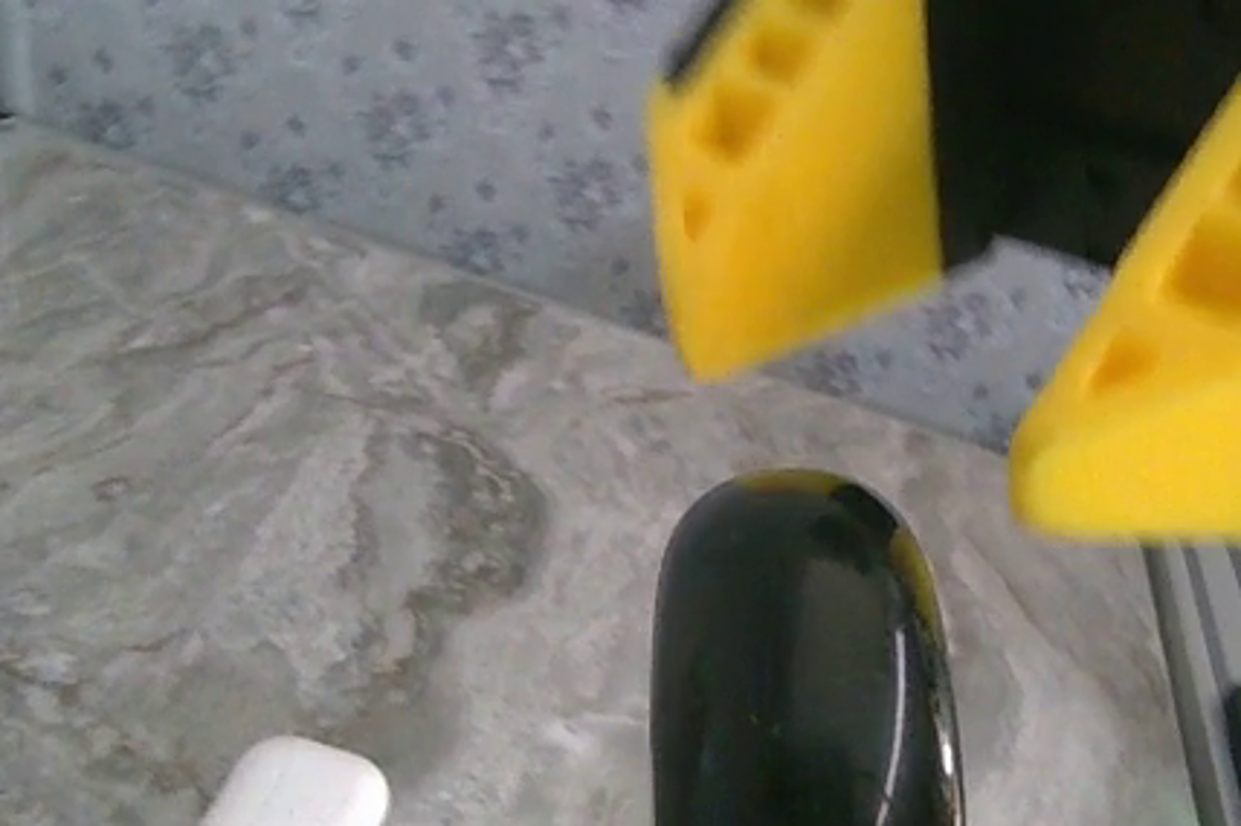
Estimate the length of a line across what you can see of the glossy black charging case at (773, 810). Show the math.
Physical size ≈ 2.0 cm
Endpoints: (652, 814), (962, 805)
Size in pixels = √((962 - 652)² + (814 - 805)²) = 310 px
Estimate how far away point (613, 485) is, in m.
0.51
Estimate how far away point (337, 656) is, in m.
0.39
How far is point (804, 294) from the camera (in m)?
0.16
